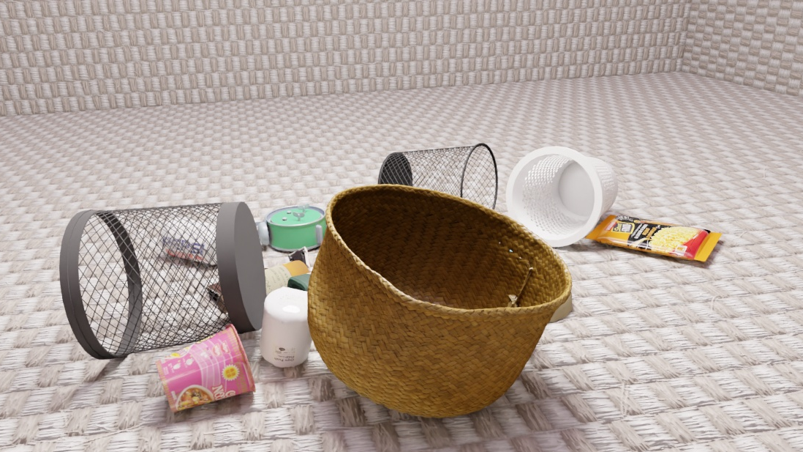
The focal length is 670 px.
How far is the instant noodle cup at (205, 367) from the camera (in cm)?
87.8
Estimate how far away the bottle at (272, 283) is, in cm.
111.1
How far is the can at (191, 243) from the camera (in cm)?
131.5
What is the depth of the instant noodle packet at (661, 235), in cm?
132.4
